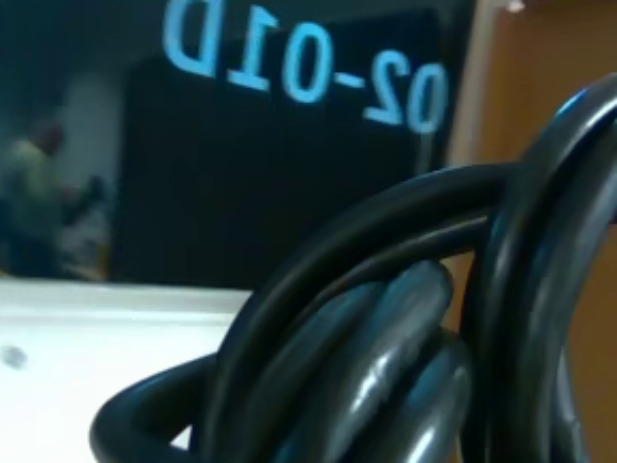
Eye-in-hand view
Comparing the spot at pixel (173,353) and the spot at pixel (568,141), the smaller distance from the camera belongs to the spot at pixel (568,141).
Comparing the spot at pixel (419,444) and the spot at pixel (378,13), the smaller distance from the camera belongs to the spot at pixel (419,444).
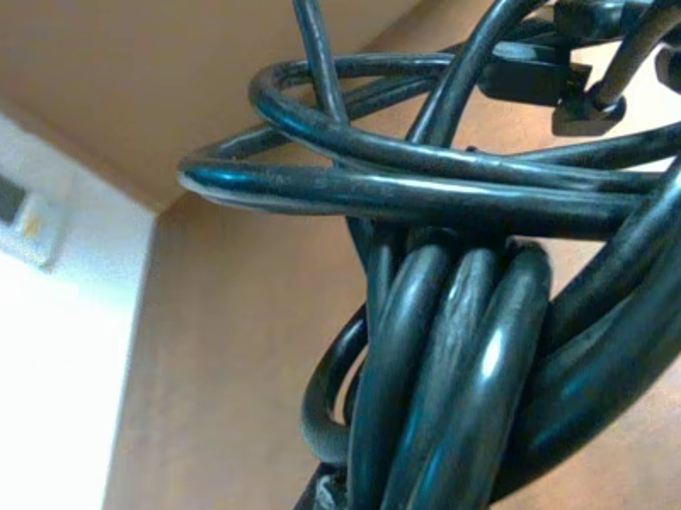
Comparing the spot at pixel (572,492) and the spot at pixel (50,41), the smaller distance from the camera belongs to the spot at pixel (572,492).
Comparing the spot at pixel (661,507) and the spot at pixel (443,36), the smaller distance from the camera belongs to the spot at pixel (661,507).
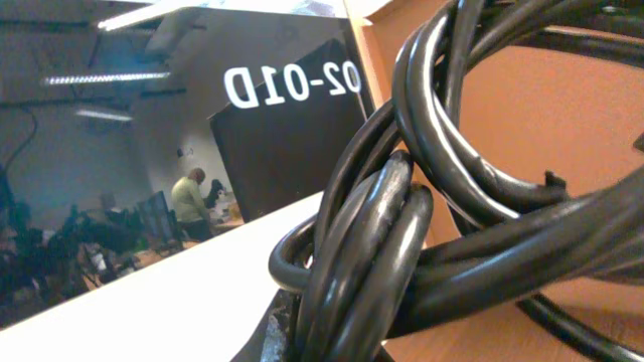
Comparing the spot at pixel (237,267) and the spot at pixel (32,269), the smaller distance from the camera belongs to the spot at pixel (32,269).
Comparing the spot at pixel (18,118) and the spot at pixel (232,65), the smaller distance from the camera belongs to the spot at pixel (18,118).
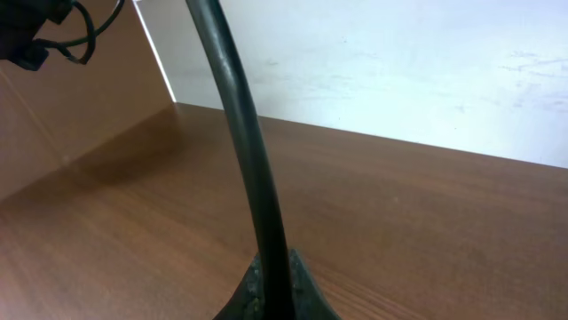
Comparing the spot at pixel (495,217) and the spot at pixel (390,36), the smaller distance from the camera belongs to the spot at pixel (495,217).
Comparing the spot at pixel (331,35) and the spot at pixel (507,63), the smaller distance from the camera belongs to the spot at pixel (507,63).
